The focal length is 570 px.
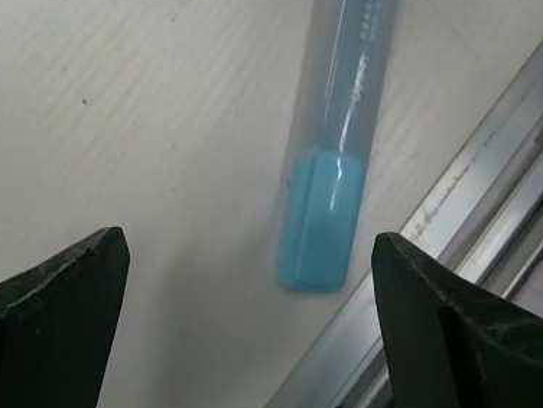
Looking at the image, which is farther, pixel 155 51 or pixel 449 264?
pixel 449 264

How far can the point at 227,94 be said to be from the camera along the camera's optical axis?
0.18 m

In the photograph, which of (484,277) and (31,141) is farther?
(484,277)

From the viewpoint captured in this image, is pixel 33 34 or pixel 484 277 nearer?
pixel 33 34

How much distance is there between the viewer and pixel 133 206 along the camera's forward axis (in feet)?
0.60

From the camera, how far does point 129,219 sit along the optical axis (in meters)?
0.18

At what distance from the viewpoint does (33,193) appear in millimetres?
179

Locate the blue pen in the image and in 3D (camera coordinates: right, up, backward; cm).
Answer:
(340, 103), at (2.1, 3.2, -17.7)

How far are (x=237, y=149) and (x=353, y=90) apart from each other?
4.2 centimetres

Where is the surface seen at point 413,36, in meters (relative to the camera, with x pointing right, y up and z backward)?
(0.048, 0.056, -0.189)

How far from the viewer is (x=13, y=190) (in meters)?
0.18

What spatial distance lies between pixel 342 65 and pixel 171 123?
2.28 inches

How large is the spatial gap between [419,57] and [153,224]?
0.10 m

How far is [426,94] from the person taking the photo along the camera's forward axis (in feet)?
0.63

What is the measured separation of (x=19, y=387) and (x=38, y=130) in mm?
107

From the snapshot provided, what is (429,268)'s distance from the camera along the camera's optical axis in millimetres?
114

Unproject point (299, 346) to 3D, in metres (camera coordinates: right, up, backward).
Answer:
(0.010, -0.049, -0.196)

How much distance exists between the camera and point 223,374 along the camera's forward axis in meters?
0.19

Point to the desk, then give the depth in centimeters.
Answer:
(33, 45), 17.3 centimeters
